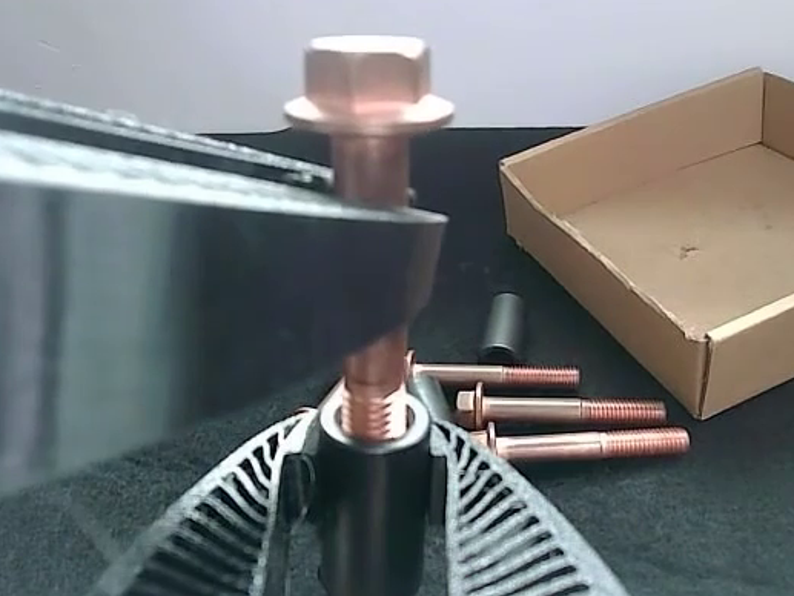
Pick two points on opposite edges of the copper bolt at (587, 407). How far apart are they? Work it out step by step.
Actual size ≈ 7.6 cm
Endpoints: (456, 407), (664, 407)
Apparent size = 664 - 456 = 208 px
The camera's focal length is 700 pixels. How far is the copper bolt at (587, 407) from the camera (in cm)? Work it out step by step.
Distance from the camera = focal length × actual size / apparent size = 700 × 7.6 / 208 = 25.6 cm
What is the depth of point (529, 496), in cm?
10.7
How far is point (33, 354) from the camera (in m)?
0.056
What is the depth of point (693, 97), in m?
0.359
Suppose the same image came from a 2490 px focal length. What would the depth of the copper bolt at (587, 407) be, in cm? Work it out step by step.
Distance from the camera = focal length × actual size / apparent size = 2490 × 7.6 / 208 = 91.0 cm
